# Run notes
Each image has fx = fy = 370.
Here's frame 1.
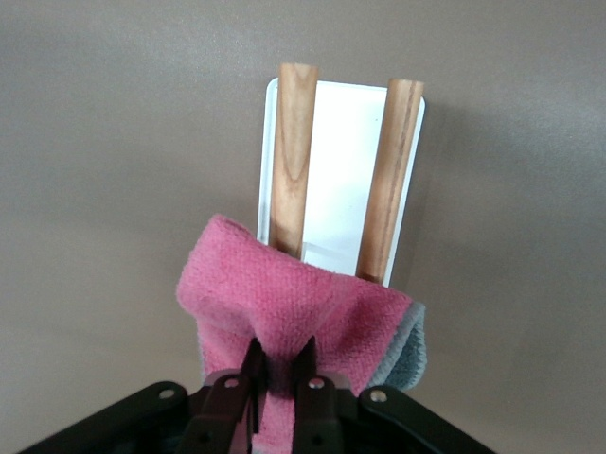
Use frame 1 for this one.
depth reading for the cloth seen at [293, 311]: 0.140 m.
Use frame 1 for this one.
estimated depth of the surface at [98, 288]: 0.321 m.
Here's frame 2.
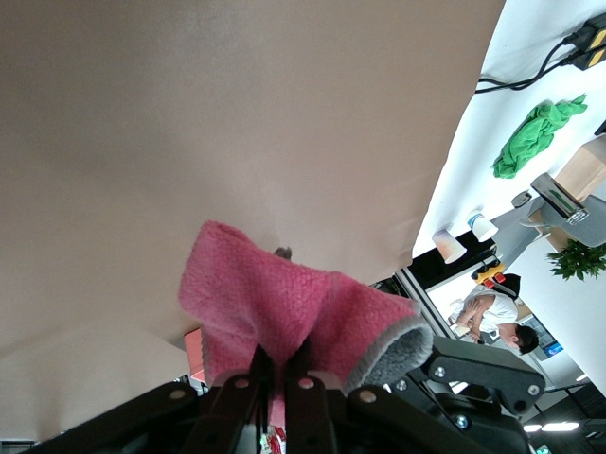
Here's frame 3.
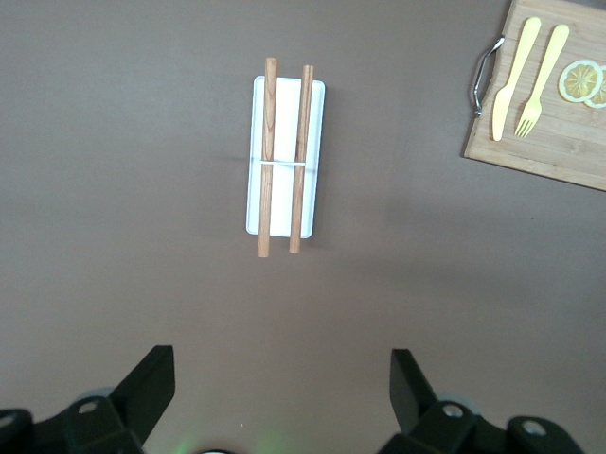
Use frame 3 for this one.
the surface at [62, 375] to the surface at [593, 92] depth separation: 0.097 m.
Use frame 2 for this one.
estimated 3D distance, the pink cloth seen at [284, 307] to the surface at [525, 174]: 1.177 m.
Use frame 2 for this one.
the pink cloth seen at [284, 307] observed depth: 0.137 m.
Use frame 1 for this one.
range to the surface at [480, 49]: 0.231 m.
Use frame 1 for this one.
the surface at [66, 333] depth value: 0.342 m.
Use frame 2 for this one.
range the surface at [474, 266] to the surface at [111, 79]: 1.764 m.
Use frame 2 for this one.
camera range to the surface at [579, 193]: 1.176 m.
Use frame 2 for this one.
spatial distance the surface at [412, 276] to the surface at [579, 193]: 0.604 m.
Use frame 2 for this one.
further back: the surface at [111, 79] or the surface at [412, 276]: The surface at [412, 276].
